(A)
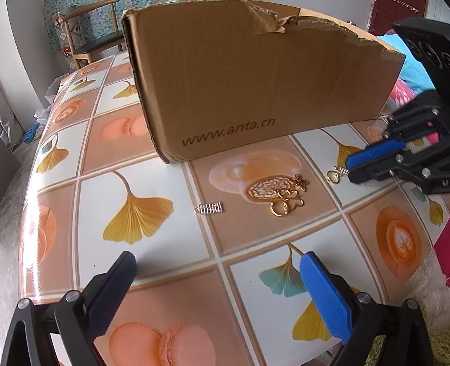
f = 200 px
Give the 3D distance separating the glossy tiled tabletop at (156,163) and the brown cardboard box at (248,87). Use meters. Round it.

Estimated: 0.09 m.

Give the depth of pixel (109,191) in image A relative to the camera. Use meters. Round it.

0.14 m.

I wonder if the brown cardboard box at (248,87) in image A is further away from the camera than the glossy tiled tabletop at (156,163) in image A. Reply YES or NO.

NO.

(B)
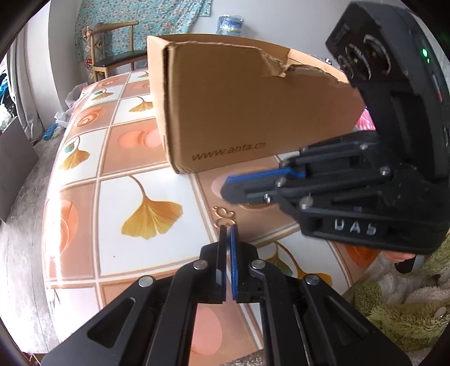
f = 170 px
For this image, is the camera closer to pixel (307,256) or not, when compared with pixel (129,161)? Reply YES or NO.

YES.

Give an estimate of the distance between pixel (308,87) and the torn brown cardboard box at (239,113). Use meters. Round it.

That's roughly 0.07 m.

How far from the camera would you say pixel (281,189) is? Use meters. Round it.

Around 0.08 m.

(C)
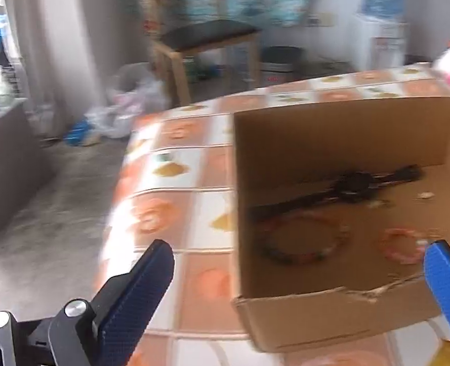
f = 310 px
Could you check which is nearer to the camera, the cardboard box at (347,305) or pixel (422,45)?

Pretty sure it's the cardboard box at (347,305).

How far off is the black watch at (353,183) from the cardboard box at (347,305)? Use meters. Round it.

Around 0.21 m, point to point.

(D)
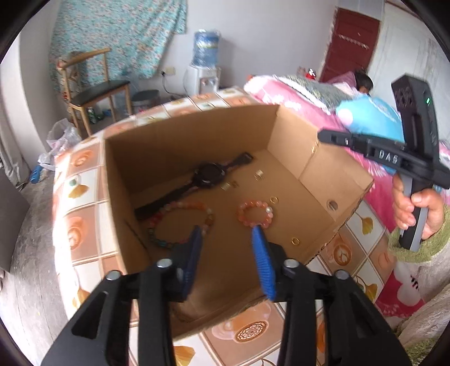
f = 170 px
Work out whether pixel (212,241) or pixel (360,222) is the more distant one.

Pixel (360,222), I'd say.

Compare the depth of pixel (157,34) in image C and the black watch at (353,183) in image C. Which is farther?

Pixel (157,34) in image C is more distant.

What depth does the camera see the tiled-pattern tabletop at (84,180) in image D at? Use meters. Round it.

Close to 0.25 m.

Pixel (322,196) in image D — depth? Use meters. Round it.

Its depth is about 0.27 m.

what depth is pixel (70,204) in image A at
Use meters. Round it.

0.13 m from the camera.

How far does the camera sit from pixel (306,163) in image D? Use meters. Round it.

It's 0.28 m away.

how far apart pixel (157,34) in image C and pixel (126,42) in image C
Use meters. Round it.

approx 0.41 m

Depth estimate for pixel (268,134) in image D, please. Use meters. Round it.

That's 0.32 m.

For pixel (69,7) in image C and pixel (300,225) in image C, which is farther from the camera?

Probably pixel (69,7) in image C.

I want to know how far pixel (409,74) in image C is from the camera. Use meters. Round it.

It's about 0.57 m away.

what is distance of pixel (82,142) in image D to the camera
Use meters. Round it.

About 0.32 m from the camera.

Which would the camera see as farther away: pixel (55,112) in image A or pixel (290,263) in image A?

Pixel (55,112) in image A, it's more distant.

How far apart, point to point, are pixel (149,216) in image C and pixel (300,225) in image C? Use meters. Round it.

Approximately 0.18 m.

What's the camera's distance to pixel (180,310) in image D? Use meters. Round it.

0.16 m, roughly.

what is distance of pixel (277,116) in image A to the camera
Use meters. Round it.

0.15 m from the camera.

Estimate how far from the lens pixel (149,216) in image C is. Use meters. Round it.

That's 0.38 m.

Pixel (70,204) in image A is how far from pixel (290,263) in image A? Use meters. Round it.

Just about 0.17 m.

